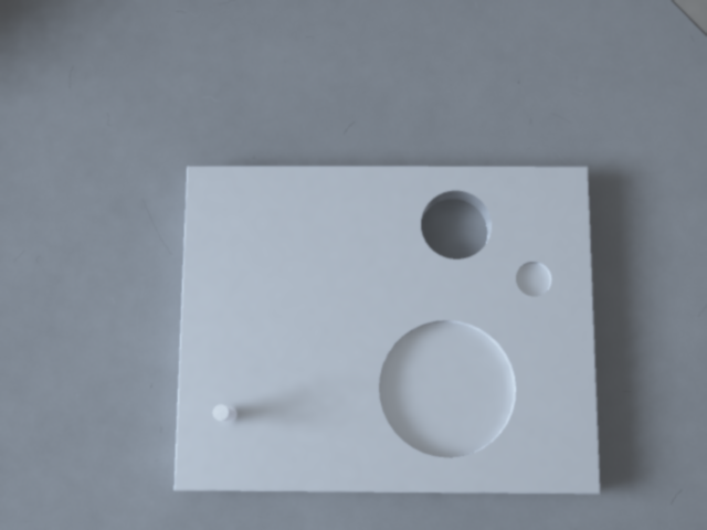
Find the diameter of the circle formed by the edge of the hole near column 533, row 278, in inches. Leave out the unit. 0.5
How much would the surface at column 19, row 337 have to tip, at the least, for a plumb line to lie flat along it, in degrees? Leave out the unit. 90
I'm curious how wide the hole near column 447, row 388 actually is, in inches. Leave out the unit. 1.8
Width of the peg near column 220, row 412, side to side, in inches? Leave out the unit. 0.2
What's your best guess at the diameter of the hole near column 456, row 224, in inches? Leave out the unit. 1.0
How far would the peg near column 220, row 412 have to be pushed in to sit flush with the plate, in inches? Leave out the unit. 0.8
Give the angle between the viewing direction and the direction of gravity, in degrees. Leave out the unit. 11
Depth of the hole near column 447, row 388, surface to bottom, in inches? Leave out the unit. 0.2
